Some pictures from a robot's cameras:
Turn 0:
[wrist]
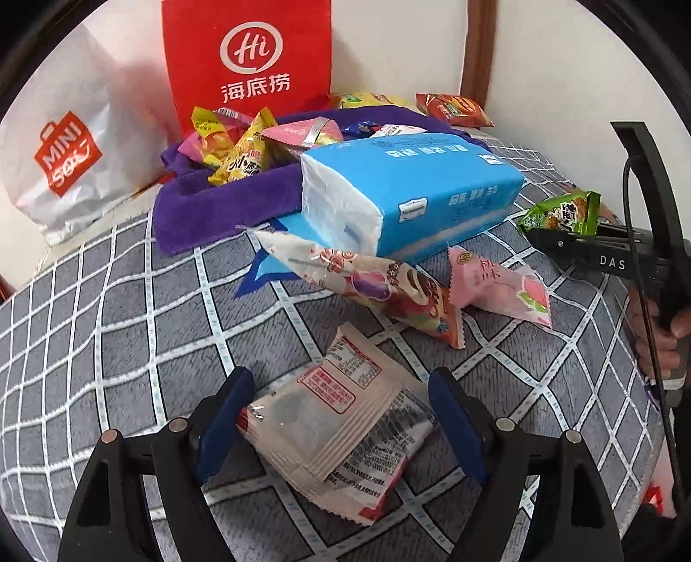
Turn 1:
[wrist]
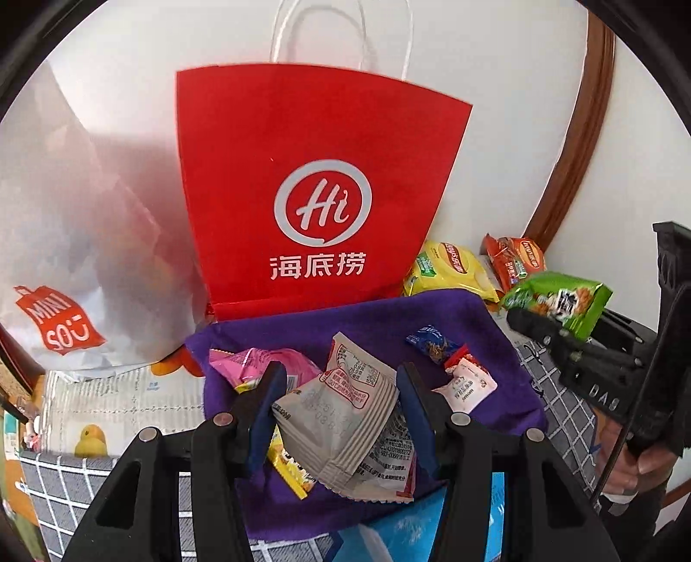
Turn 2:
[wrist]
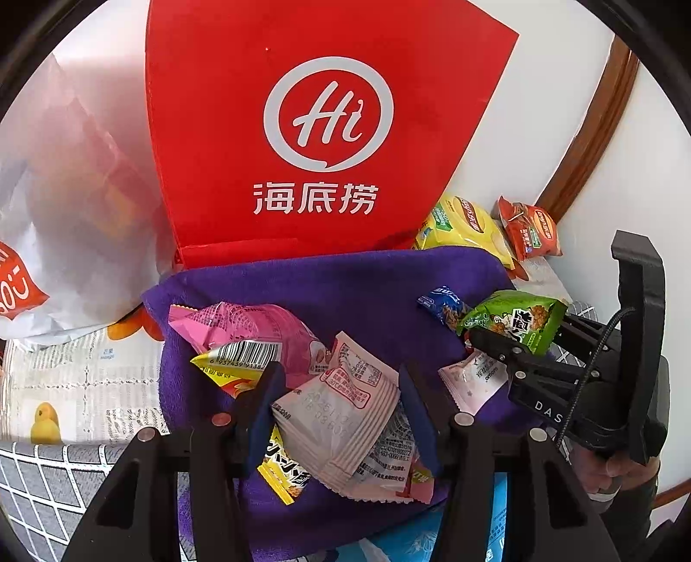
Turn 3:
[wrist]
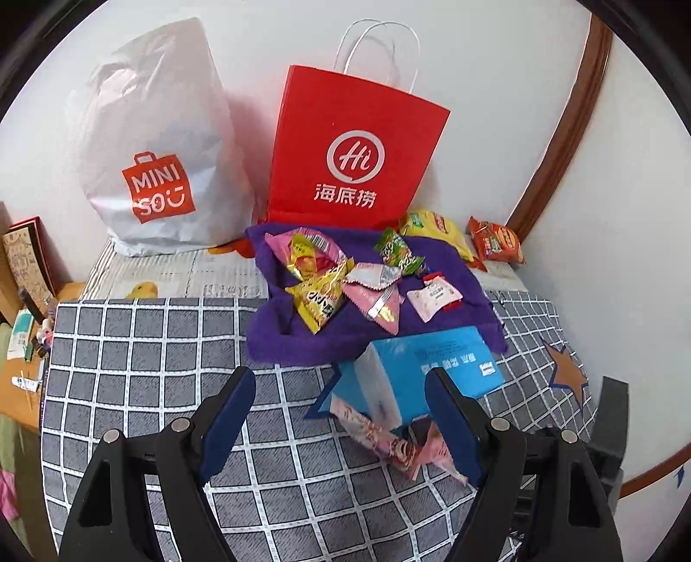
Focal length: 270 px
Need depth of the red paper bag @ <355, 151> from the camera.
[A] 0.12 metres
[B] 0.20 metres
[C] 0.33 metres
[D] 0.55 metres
C
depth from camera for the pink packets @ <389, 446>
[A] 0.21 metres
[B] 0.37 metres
A
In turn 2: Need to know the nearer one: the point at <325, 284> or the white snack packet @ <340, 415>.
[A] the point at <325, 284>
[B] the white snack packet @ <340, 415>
B
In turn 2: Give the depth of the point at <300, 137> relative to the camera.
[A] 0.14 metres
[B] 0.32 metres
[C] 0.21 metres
A
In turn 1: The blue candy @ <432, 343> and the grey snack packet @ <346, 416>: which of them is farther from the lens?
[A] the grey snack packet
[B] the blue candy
B
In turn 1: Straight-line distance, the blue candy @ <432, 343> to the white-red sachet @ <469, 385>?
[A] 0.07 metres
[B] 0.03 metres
A
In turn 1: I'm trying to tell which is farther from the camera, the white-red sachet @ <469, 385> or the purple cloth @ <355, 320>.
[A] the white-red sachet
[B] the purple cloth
B
